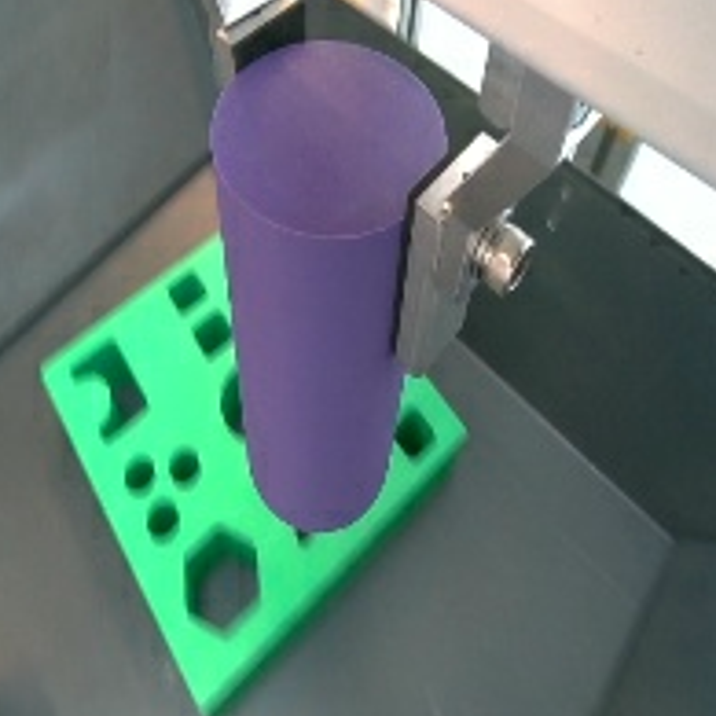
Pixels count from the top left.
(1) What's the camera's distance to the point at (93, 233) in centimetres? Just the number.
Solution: 51.7
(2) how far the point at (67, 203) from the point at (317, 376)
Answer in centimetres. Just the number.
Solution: 46.0
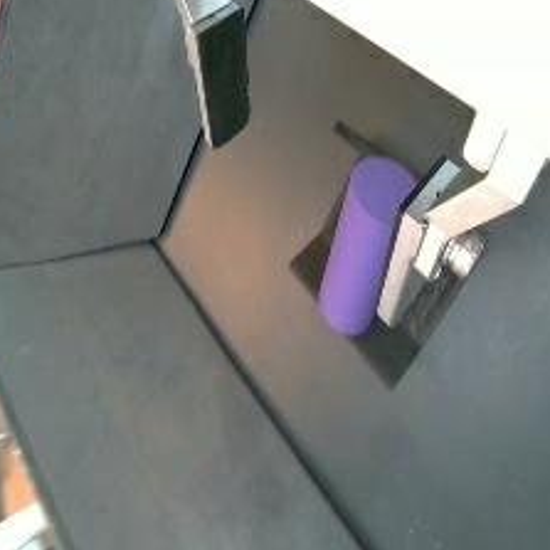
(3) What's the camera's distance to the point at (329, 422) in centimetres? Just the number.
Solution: 37.6
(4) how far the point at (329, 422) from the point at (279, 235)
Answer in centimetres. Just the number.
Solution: 14.9
